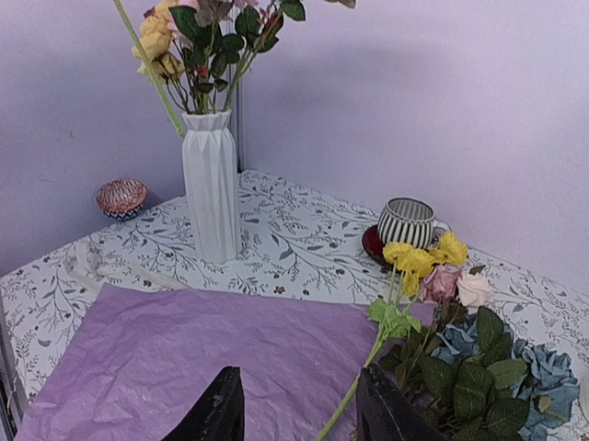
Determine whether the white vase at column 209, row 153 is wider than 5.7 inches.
No

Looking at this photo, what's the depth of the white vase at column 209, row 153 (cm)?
41.2 centimeters

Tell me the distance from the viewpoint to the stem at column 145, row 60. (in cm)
36.0 centimeters

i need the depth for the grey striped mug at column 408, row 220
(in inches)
18.8 inches

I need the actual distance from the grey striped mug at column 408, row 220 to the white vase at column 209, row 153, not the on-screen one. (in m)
0.318 meters

